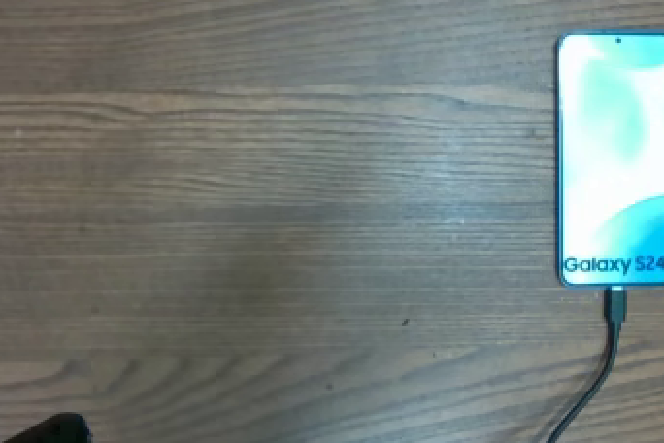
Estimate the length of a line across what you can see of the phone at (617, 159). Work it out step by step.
Physical span ≈ 15.7 cm
Edges: (617, 32), (617, 284)
Span in the image = 284 - 32 = 252 px
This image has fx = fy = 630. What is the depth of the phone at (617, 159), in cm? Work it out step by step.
Distance from the camera = focal length * physical span / span in the image = 630 * 15.7 / 252 = 39.2 cm
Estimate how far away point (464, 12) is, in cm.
39.2
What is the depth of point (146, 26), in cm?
37.9
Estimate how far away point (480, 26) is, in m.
0.393
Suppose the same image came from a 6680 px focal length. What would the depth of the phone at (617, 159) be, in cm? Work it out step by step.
Distance from the camera = focal length * physical span / span in the image = 6680 * 15.7 / 252 = 416.2 cm
